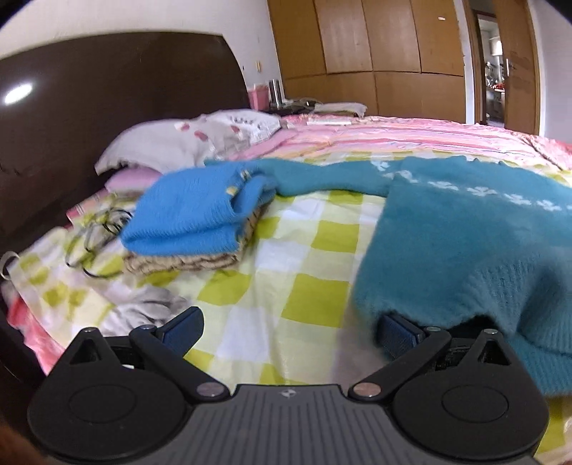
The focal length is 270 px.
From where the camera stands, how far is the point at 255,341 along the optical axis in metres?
0.215

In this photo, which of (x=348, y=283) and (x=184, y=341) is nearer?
(x=184, y=341)

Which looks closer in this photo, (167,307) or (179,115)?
(167,307)

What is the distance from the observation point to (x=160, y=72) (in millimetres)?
804

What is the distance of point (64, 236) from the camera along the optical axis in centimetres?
46.4

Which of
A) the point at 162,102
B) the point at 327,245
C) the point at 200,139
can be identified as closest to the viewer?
the point at 327,245

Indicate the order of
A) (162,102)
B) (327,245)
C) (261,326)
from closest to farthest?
(261,326) < (327,245) < (162,102)

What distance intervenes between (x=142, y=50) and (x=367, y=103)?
187.7cm

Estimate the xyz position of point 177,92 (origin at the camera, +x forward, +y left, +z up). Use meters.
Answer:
(0.904, 0.459, 0.647)

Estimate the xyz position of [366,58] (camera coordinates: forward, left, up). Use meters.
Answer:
(1.762, -0.664, 1.602)

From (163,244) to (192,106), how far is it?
0.970 meters

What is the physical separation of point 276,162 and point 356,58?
2035 millimetres

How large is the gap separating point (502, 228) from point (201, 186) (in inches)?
15.12

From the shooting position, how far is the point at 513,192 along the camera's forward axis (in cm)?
33.8

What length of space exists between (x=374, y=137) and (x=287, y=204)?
588 millimetres

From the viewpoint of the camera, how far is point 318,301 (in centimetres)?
24.6

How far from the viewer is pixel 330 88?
80.16 inches

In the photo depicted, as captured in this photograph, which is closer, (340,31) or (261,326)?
(261,326)

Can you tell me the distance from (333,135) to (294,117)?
54.0 cm

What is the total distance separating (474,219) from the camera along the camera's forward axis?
285 millimetres

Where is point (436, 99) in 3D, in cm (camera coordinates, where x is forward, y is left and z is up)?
(176.2, -127.5, 127.8)

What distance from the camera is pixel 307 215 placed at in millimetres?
373

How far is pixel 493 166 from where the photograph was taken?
42.4 cm
